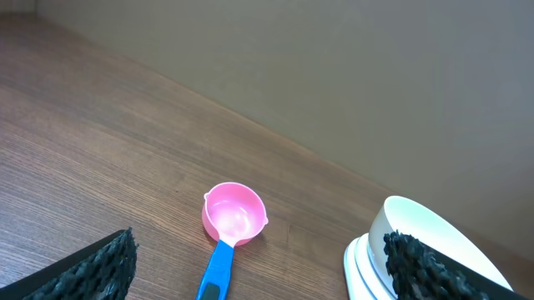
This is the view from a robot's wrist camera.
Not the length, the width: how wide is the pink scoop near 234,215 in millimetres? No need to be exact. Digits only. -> 74
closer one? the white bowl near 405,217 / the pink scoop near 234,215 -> pink scoop
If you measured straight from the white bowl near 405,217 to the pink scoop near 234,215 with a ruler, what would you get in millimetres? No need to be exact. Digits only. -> 244
